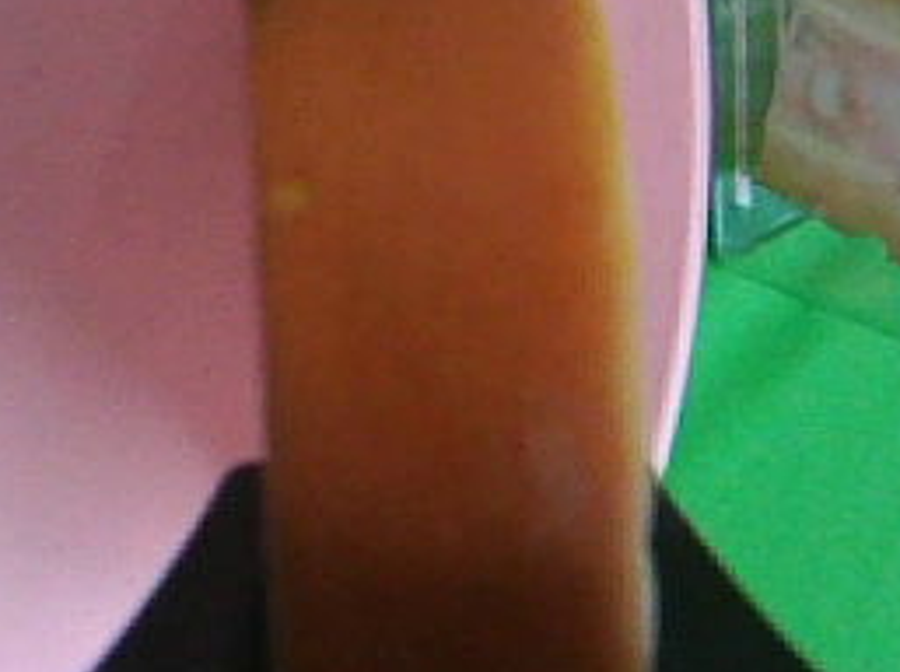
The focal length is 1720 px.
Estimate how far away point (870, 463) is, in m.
0.342
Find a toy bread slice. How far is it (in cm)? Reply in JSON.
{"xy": [460, 498], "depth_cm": 8.1}
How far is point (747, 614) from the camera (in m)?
0.095
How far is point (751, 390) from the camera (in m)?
0.306
